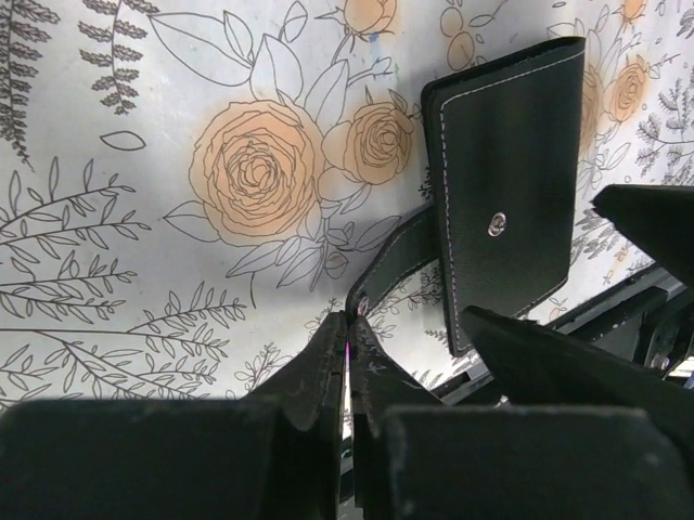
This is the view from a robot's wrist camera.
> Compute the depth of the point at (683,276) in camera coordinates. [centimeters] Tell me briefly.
Estimated at 18.7 cm.
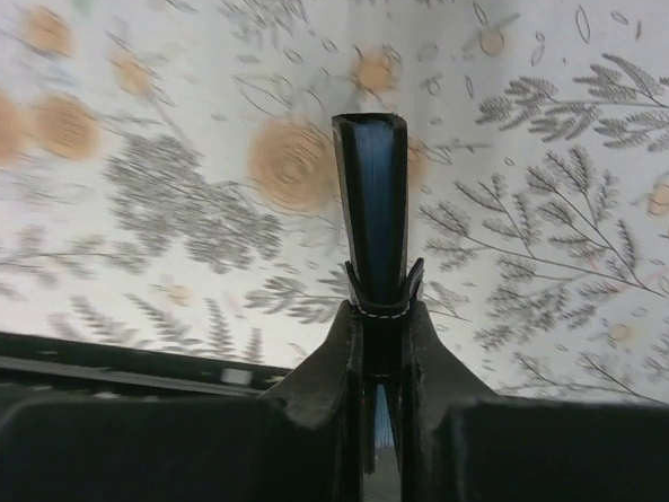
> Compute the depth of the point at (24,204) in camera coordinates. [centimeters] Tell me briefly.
Estimated at 25.2 cm.
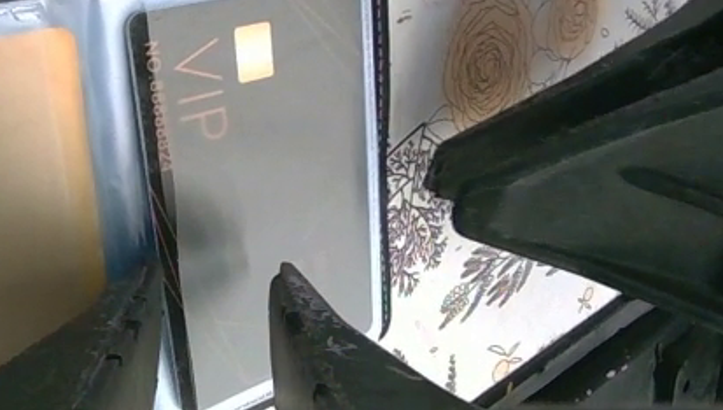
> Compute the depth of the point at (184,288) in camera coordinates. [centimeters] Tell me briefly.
Estimated at 14.9 cm.
